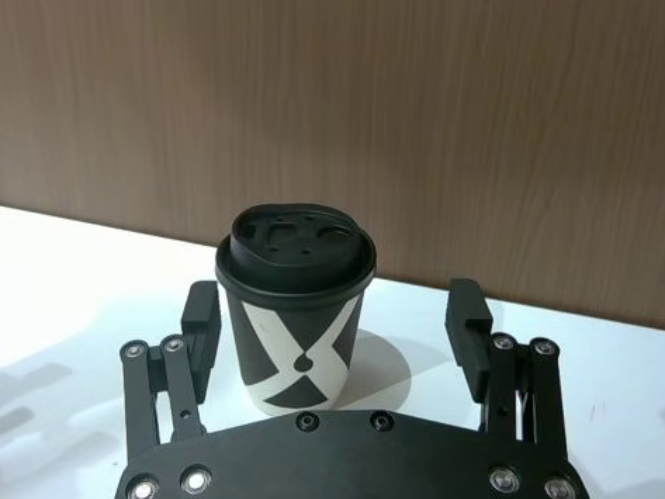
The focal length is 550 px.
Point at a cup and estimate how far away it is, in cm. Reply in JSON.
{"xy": [294, 263], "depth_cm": 27.8}
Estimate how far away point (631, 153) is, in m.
0.367
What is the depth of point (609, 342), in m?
0.387
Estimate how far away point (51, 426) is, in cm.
31.5
